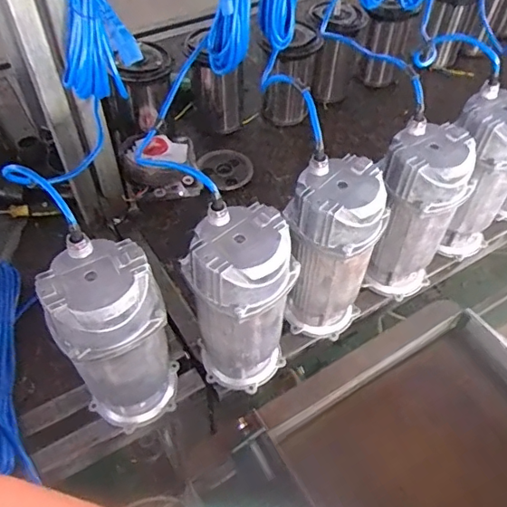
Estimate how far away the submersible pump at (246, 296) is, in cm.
71.7
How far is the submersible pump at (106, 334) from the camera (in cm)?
67.2
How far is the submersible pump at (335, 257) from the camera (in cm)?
77.9
